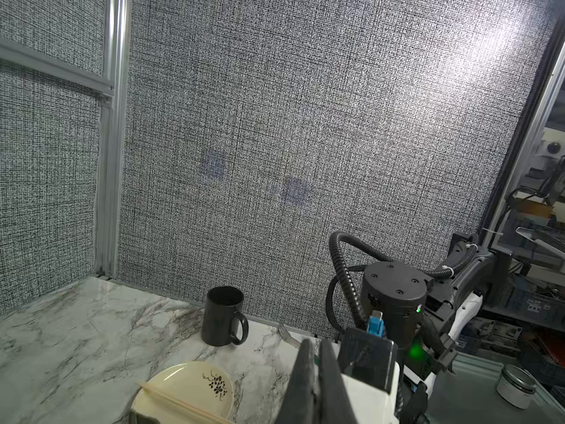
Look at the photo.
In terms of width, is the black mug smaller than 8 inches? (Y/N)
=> Y
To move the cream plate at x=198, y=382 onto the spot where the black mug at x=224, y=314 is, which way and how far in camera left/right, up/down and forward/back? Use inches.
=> right by 0.7, up by 3.3, forward by 3.1
